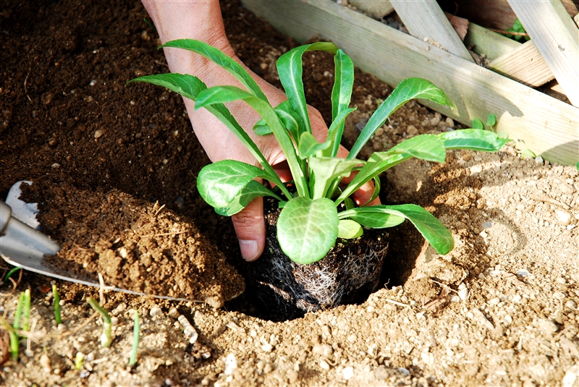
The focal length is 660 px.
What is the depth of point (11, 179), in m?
0.472
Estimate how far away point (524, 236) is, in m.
0.497
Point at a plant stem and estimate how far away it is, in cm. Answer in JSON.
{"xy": [16, 327], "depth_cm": 40.0}
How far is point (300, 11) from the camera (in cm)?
63.4
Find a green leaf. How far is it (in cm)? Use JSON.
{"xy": [216, 109], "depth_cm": 44.8}
